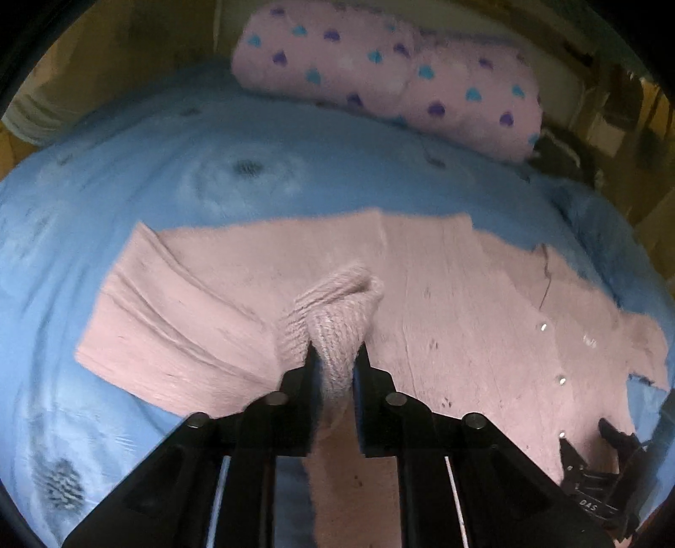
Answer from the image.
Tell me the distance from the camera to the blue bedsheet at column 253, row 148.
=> ~365 mm
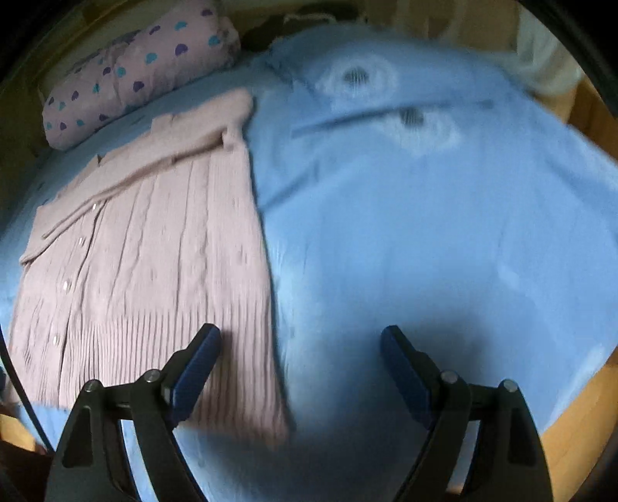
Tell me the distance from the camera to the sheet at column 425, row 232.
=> ~159 mm
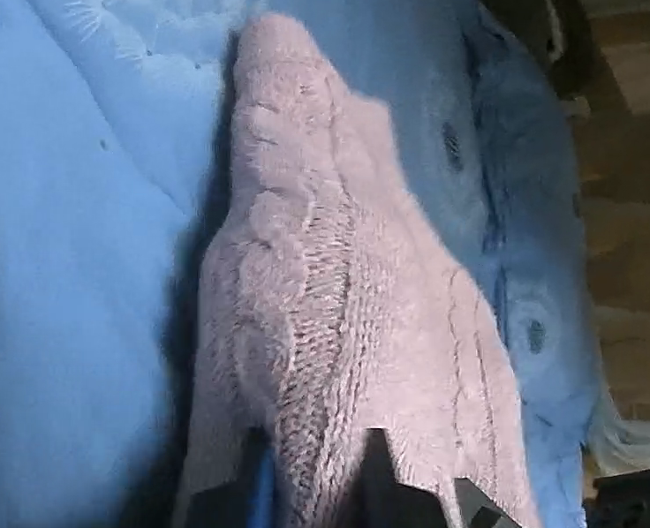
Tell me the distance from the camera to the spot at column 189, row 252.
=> ~159 mm
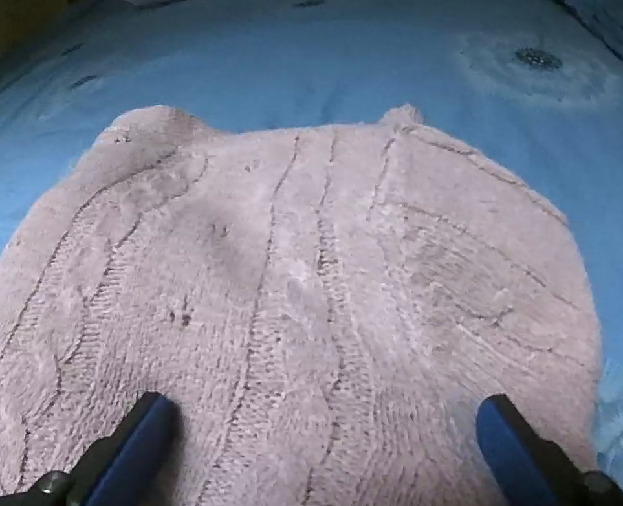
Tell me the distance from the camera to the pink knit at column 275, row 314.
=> ~125 mm
